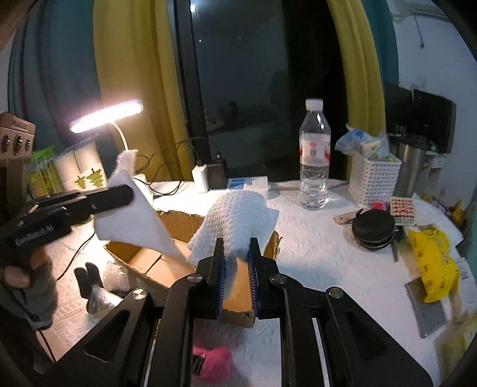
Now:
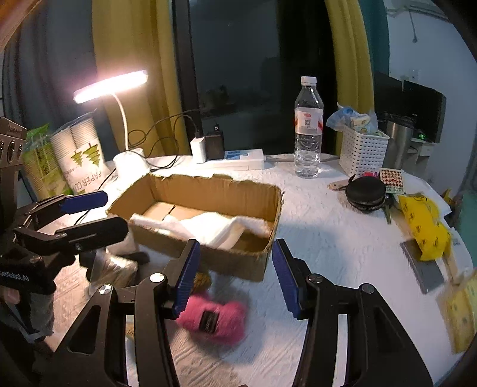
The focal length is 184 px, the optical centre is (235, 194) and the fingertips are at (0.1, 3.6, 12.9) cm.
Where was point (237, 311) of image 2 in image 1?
[223, 356]
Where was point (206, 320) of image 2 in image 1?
[193, 362]
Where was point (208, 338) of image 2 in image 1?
[194, 377]
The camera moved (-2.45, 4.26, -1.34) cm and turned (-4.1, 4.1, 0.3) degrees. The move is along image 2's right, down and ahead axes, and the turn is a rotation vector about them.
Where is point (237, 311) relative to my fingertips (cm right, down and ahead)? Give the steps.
Match in image 1: (223, 356)
Lens distortion: too large to triangulate
Depth: about 16.2 cm
Right of the camera: about 0.2 cm
Down from the camera: about 12.0 cm
Offset = (right, down, depth) - fingertips = (0.2, 12.0, 16.2) - (0.1, 3.6, 12.9) = (0.1, 8.4, 3.3) cm
Between the fingers? no
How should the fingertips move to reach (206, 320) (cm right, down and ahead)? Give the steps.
Match in image 1: (193, 362)
Lens distortion: too large to triangulate
Depth: about 14.9 cm
Right of the camera: about -2.9 cm
Down from the camera: about 12.4 cm
Offset = (right, down, depth) - fingertips = (-2.9, 12.4, 14.9) - (0.1, 3.6, 12.9) = (-3.0, 8.8, 2.0) cm
Between the fingers? no
